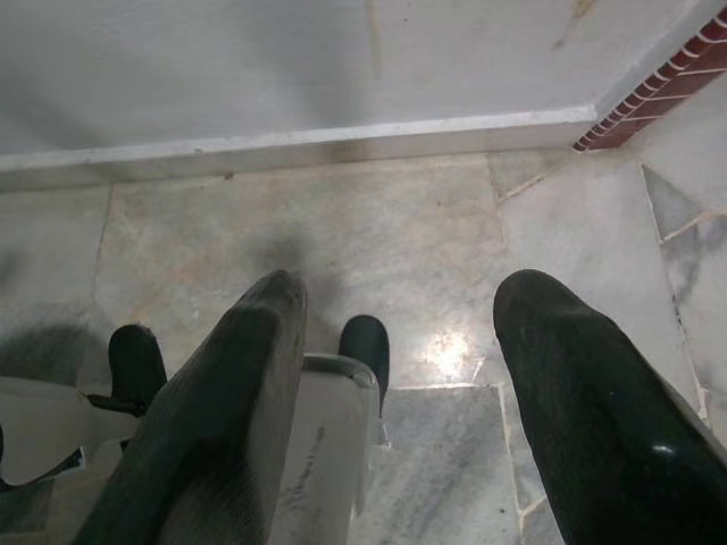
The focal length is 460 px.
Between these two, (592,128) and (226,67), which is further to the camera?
(592,128)

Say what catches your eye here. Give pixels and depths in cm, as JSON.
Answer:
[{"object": "floor", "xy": [375, 228], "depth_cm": 65.1}]

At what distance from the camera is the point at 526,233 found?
0.645 m

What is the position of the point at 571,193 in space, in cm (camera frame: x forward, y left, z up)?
(64.7, -29.4, 10.3)

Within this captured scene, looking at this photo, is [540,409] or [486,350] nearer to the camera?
[540,409]

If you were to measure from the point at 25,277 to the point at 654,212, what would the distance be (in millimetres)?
896

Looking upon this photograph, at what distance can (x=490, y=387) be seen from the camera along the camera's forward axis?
0.611m

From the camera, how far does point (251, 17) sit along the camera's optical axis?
0.351 m

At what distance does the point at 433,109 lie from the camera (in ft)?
1.752

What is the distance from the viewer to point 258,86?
1.468ft

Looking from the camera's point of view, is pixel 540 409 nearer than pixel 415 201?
Yes

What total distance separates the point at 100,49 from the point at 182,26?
79 mm

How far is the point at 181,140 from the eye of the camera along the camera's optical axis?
559mm

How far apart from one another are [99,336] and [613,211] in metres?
0.745

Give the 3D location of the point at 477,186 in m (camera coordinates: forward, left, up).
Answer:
(0.650, -0.161, 0.113)

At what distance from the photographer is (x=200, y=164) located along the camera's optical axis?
0.604 m

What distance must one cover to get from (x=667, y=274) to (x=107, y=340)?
783 mm

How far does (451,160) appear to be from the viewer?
0.654 m
